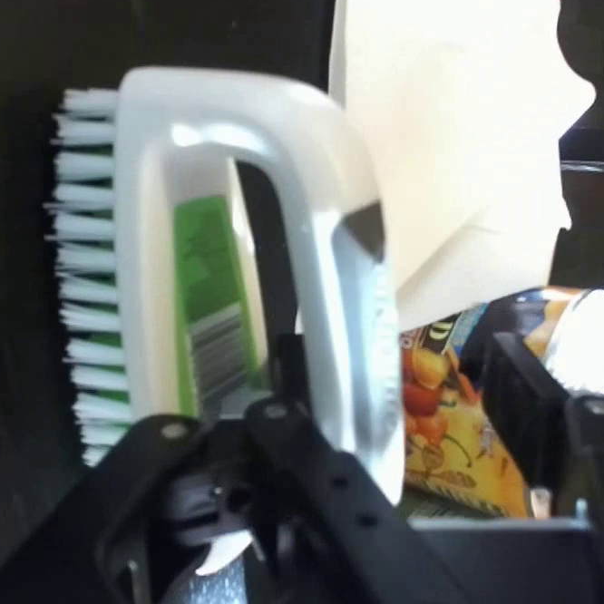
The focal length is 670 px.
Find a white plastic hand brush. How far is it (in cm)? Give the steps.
Pixel: (156, 267)
Edge pixels: (60, 296), (387, 278)
Size in the image = sqrt((387 - 60)^2 + (296 - 278)^2) = 327 px
Real size ≈ 7.0 cm
Depth = focal length * real size / size in the image = 670 * 7.0 / 327 = 14.3 cm
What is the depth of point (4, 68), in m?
0.129
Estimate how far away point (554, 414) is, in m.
0.132
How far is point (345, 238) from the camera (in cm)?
12.7
